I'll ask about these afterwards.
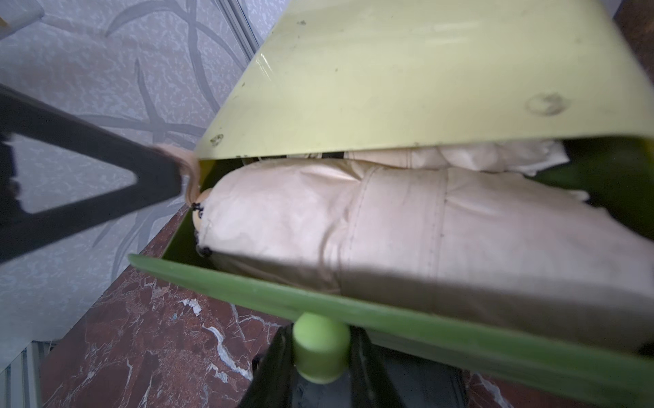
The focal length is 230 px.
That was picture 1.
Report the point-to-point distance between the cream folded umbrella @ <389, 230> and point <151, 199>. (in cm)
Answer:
Straight line: 8.5 centimeters.
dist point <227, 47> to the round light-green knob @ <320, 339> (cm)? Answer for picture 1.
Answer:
My estimate is 66.3 centimeters.
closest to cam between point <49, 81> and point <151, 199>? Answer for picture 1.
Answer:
Point <151, 199> is nearer the lens.
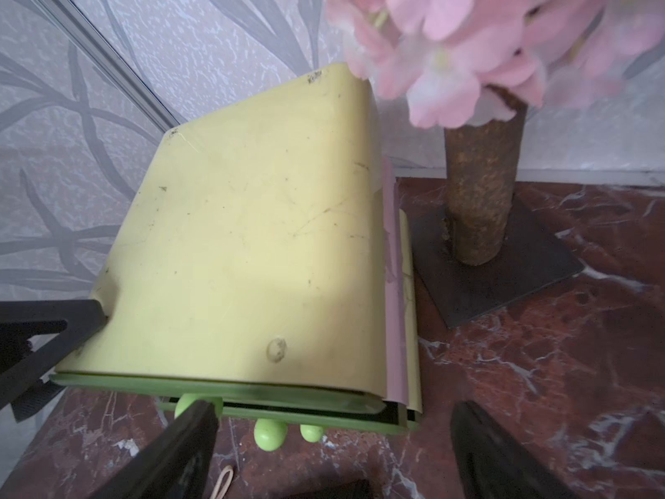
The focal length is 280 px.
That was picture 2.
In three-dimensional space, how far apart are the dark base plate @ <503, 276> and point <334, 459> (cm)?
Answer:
Around 25.3 centimeters.
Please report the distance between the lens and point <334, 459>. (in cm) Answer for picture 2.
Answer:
Depth: 28.4 centimeters.
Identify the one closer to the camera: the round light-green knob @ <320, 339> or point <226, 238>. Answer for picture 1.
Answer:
It looks like the round light-green knob @ <320, 339> is nearer.
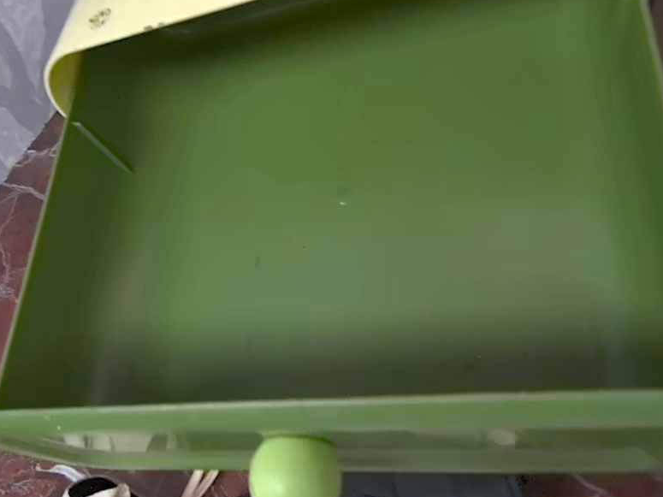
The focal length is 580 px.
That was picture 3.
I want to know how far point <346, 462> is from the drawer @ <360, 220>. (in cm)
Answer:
Estimated: 8.4 centimeters.
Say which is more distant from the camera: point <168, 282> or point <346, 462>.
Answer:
Point <168, 282>, by depth.
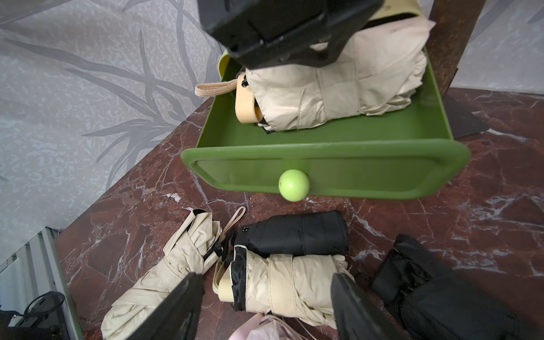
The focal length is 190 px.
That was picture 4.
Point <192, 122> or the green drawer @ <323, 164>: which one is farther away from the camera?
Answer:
Farther: point <192, 122>
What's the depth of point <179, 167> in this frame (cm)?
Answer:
48.2 centimeters or so.
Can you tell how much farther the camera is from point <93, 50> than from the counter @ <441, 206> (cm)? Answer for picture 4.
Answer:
Point <93, 50> is farther by 19.7 centimeters.
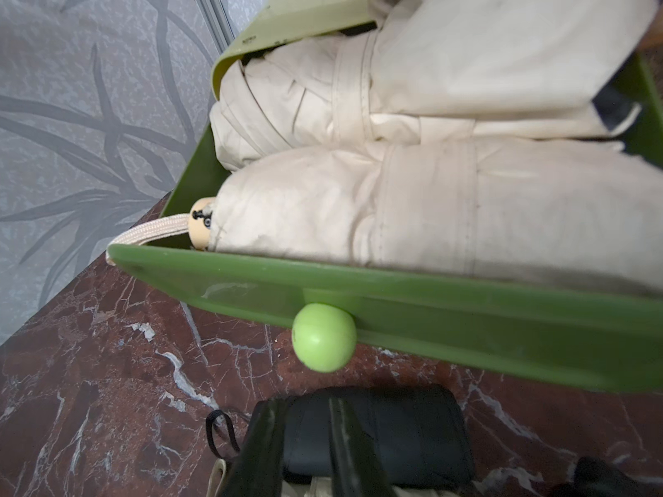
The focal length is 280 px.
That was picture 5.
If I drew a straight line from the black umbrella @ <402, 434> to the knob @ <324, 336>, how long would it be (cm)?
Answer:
~13.0 centimeters
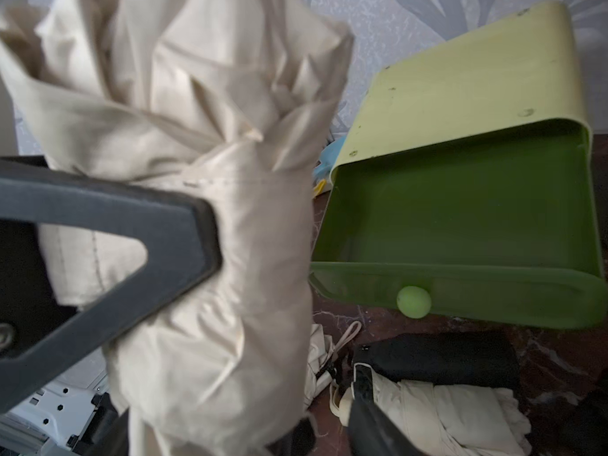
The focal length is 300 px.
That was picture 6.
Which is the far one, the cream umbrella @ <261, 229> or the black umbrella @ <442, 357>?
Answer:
The black umbrella, it's more distant.
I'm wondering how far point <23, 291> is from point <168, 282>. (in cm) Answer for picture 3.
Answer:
I get 5.3 centimeters.
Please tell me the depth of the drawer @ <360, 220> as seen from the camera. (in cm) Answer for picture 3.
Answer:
It's 21.1 centimeters away.
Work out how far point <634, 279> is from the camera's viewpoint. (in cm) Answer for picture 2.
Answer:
Somewhere near 26.4 centimeters.
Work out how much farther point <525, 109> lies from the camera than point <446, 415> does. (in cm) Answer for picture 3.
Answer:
9.5 centimeters more distance.
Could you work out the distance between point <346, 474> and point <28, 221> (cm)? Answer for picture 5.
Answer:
They're about 61.5 centimeters apart.
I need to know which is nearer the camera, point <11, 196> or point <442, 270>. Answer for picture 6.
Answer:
Pretty sure it's point <11, 196>.
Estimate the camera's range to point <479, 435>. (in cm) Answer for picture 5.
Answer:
Its depth is about 21.6 centimeters.
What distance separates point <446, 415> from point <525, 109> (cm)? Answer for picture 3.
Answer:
13.0 centimeters or so.
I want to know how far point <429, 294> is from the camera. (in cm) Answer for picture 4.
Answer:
Maybe 17.9 centimeters.
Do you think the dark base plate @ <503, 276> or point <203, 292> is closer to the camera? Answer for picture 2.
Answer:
Point <203, 292> is nearer the lens.
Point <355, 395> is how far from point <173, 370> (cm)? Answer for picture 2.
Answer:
Around 8.5 centimeters.
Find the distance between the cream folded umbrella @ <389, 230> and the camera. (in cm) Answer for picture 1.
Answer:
Close to 8.1 centimeters.
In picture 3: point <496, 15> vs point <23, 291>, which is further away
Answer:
Point <496, 15> is more distant.
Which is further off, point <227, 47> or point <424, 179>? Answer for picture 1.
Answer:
Point <227, 47> is farther.
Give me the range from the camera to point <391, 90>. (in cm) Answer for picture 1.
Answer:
The camera is 10.0 centimeters from point <391, 90>.
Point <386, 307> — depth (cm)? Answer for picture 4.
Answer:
Approximately 20.8 centimeters.
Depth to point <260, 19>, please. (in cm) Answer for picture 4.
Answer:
It's roughly 7.4 centimeters from the lens.
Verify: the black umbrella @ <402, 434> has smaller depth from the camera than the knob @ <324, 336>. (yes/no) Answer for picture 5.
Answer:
no
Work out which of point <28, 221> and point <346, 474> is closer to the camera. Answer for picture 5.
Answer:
Point <346, 474> is nearer the lens.
